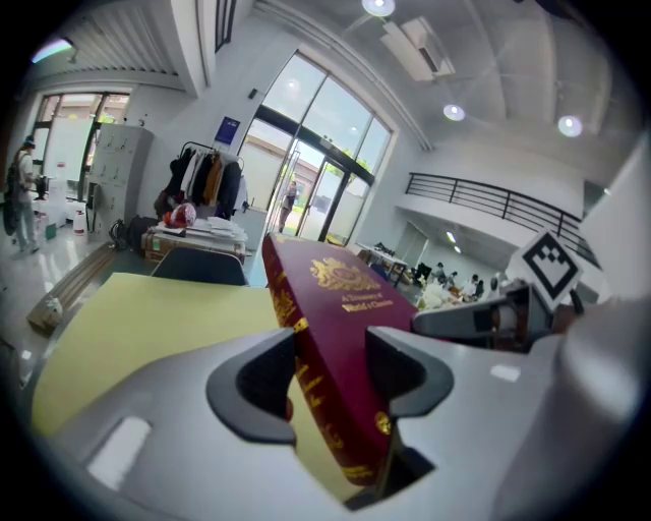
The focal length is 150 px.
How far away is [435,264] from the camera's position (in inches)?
251.04

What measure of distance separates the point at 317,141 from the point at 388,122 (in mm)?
2565

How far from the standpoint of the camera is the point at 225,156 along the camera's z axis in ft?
6.154

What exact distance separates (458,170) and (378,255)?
3.641m

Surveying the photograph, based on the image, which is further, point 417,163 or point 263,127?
point 417,163

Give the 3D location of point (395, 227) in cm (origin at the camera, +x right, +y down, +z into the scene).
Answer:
(243.8, -97.8, 527.7)

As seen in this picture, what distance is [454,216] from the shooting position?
333.7cm

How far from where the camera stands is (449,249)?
596.0 centimetres

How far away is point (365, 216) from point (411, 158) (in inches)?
110.71

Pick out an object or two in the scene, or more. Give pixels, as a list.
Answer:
- red book [336,306]

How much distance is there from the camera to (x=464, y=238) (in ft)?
14.831

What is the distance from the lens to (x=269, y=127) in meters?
2.415

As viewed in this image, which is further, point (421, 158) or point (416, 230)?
point (416, 230)

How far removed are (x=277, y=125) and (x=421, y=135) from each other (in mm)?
4349

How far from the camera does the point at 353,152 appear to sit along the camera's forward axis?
11.726 ft

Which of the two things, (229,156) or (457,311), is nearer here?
(457,311)

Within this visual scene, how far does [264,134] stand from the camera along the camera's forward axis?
8.026 feet

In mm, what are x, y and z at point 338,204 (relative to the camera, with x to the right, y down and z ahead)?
(264, -1345, 3970)
